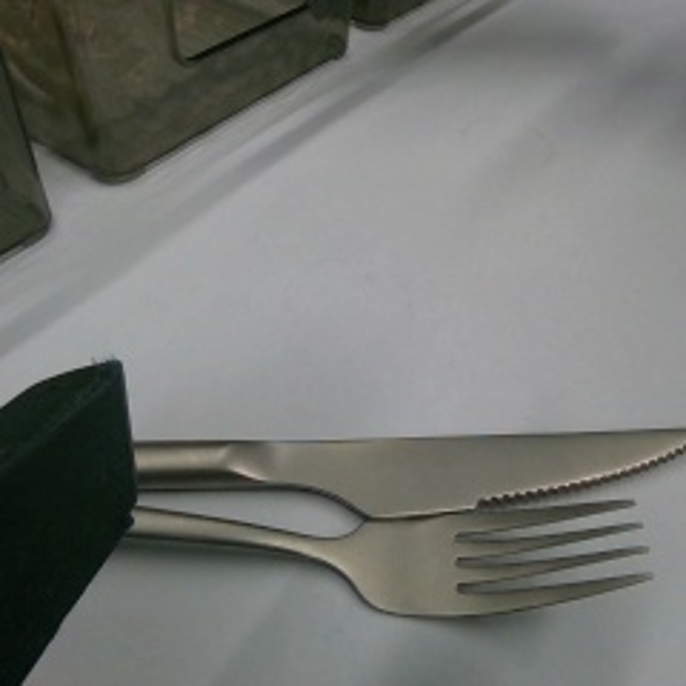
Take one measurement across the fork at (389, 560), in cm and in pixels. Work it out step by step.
Real size ≈ 2.0 cm
Endpoints: (389, 522), (391, 614)
Size in the image = √((391 - 389)² + (614 - 522)²) = 92 px
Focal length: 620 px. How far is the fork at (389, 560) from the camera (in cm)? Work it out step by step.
Distance = focal length × real size / size in the image = 620 × 2.0 / 92 = 13.5 cm
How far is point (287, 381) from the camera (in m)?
0.172
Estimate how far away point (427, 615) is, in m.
0.134
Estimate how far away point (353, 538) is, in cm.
14.3
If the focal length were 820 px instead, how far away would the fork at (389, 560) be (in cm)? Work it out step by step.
Distance = focal length × real size / size in the image = 820 × 2.0 / 92 = 17.8 cm
